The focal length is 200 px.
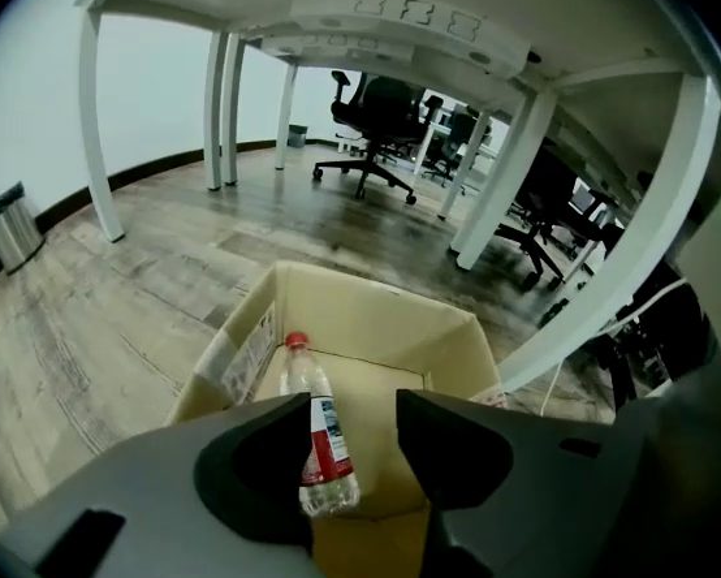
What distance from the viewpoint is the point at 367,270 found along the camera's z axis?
53.7cm

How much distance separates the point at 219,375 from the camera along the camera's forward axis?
0.451ft

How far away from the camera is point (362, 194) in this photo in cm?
102.0

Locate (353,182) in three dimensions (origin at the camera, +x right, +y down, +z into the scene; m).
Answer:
(-0.042, -0.719, 1.248)

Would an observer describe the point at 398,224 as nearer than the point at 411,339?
No

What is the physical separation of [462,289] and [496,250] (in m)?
0.72

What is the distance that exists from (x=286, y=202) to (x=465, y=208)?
5.327 ft

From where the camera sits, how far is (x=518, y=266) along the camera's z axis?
1.02 m

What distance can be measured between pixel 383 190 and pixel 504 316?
1.08 m

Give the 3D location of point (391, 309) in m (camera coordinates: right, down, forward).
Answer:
(0.039, 0.026, 0.250)

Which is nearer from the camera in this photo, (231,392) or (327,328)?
(231,392)

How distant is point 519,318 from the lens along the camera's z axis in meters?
0.59

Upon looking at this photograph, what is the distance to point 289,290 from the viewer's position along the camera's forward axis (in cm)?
23.7

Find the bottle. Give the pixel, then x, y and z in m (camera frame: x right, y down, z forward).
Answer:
(323, 443), at (-0.036, 0.158, 0.166)

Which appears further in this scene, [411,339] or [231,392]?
[411,339]

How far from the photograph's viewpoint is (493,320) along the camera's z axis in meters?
0.53

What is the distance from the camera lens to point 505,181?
20.94 inches

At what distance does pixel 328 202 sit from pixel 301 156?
124.3 cm
